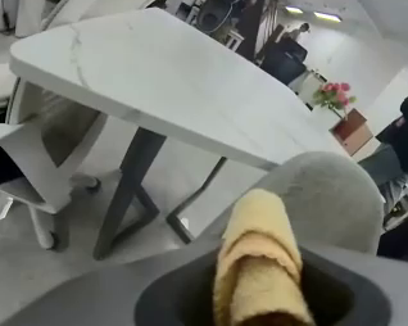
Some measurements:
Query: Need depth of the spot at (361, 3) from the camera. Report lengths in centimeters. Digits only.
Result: 200.9
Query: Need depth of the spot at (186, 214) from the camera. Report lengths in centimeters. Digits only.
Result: 101.9
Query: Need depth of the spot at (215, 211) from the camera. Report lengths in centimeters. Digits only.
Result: 112.3
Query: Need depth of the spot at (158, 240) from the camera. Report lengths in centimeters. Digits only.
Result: 86.5
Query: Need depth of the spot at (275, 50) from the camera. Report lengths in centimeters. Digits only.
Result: 186.5
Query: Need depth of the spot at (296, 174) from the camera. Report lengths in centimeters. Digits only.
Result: 18.4
